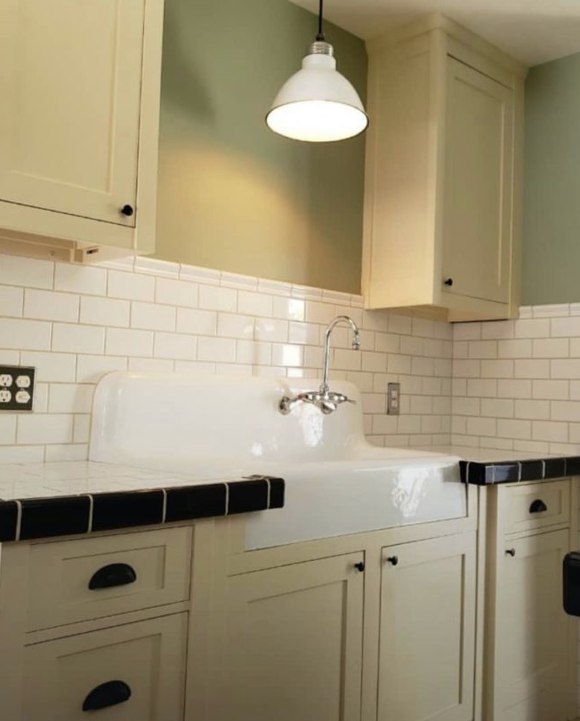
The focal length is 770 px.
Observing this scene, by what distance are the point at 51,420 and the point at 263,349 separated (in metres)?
0.81

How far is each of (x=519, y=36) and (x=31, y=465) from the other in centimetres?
235

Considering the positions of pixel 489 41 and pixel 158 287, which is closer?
pixel 158 287

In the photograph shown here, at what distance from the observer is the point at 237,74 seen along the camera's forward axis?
258 cm

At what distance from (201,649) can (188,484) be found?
1.14 ft

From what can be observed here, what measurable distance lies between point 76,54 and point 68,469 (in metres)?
0.96

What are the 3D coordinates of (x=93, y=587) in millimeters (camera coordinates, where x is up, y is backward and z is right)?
(-412, -1400, -356)

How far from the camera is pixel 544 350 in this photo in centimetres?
304

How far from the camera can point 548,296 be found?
3.07 meters

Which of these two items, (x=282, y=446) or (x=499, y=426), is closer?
(x=282, y=446)

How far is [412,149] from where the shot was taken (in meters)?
2.86

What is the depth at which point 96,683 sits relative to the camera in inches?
55.3

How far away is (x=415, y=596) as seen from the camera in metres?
2.14

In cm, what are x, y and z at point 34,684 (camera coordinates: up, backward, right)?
(-55, -132, -44)

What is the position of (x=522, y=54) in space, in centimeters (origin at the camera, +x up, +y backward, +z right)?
(121, -308, 92)

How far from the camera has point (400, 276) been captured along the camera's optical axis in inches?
112

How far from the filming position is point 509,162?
313 centimetres

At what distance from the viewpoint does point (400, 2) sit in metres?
2.72

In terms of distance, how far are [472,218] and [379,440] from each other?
36.2 inches

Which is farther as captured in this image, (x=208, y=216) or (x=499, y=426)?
(x=499, y=426)

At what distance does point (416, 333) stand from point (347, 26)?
1.21 meters
